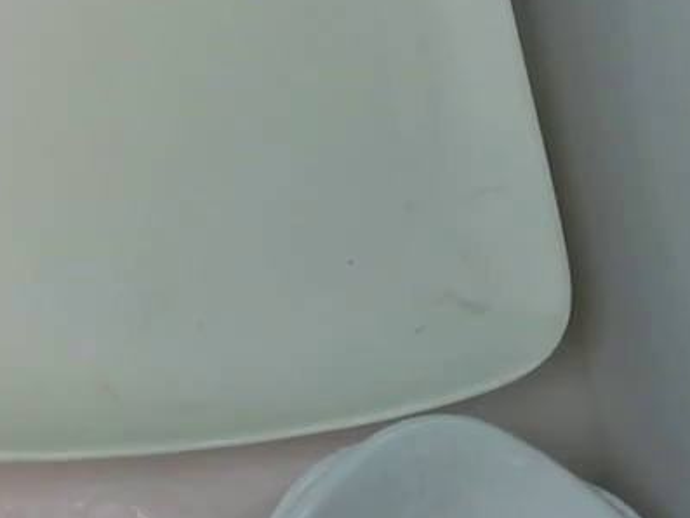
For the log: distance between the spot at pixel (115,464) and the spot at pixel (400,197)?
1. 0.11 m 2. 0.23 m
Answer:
1
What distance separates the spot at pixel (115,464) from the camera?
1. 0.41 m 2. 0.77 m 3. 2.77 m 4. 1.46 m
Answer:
1
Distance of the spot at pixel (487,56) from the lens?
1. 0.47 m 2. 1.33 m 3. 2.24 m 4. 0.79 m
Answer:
1
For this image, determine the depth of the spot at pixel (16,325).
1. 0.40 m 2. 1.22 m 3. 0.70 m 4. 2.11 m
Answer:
1
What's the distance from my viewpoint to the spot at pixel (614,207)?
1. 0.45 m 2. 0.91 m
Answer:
1
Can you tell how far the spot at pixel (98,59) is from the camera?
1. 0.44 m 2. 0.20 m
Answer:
1
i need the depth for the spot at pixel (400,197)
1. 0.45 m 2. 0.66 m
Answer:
1
